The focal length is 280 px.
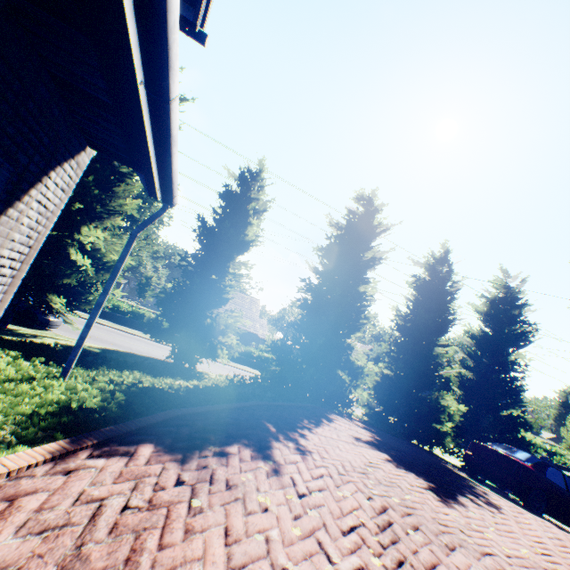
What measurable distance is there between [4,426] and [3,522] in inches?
58.1

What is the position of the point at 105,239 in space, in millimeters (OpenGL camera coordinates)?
(-6769, 1730, -10750)

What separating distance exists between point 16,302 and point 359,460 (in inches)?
448

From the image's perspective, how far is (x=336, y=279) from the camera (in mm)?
13000

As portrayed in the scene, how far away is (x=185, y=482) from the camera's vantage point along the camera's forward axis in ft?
9.21

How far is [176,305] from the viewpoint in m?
11.2

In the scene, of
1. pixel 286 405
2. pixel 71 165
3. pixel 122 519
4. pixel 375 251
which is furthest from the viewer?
pixel 375 251

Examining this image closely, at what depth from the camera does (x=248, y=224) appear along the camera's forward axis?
11719mm

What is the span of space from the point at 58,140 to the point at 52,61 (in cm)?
108

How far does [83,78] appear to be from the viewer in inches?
114

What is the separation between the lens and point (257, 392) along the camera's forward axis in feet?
25.7

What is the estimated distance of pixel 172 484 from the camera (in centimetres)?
271

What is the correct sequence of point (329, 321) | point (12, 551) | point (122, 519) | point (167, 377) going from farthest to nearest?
point (329, 321), point (167, 377), point (122, 519), point (12, 551)

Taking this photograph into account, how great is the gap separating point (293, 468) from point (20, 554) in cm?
293

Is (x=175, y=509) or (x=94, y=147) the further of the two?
(x=94, y=147)

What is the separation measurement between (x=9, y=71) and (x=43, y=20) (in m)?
0.58

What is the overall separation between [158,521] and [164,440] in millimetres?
1342

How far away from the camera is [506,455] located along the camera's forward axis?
8711 millimetres

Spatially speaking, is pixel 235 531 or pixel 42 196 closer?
pixel 235 531

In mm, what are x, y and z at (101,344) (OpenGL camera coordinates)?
(-9833, -3182, -15312)

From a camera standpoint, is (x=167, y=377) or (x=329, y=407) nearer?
(x=167, y=377)

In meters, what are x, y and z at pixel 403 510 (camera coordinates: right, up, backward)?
(1.57, -2.99, -3.77)

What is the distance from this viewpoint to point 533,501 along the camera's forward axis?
322 inches
